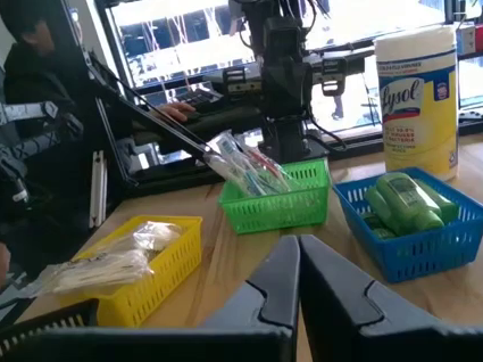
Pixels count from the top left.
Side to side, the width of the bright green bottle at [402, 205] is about 5.3 centimetres.
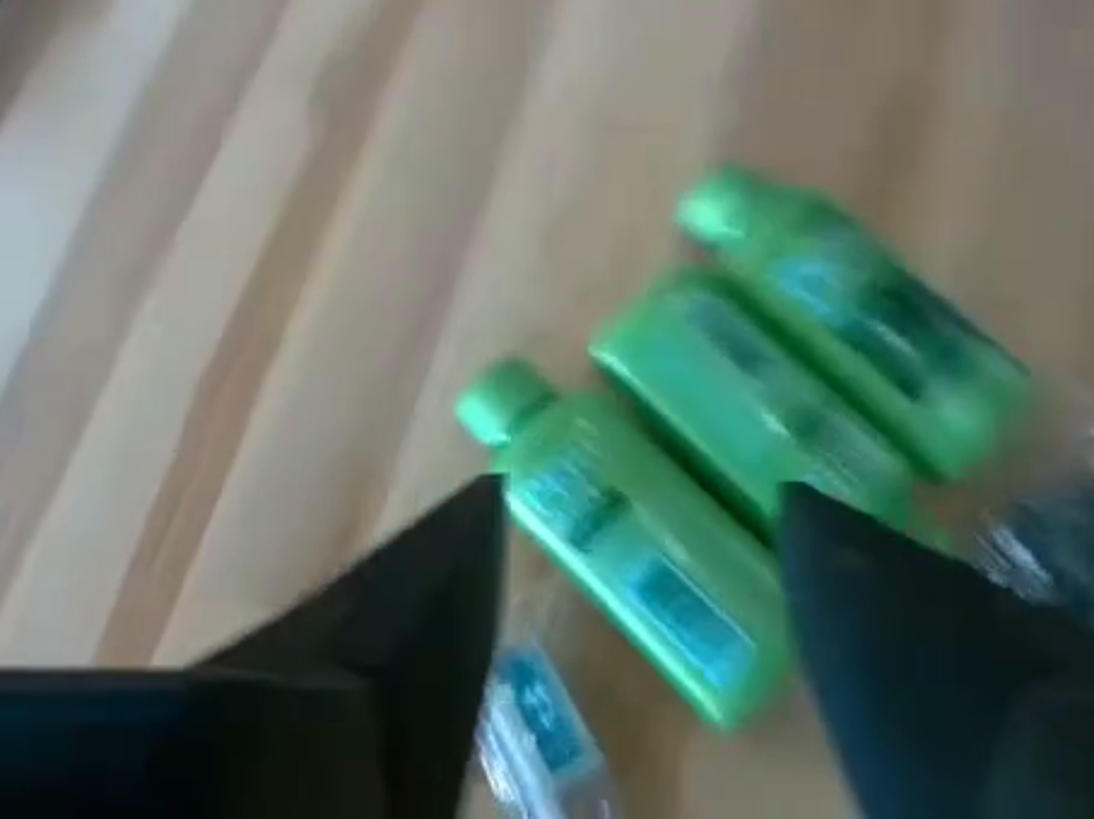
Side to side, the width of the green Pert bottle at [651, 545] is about 3.4 centimetres.
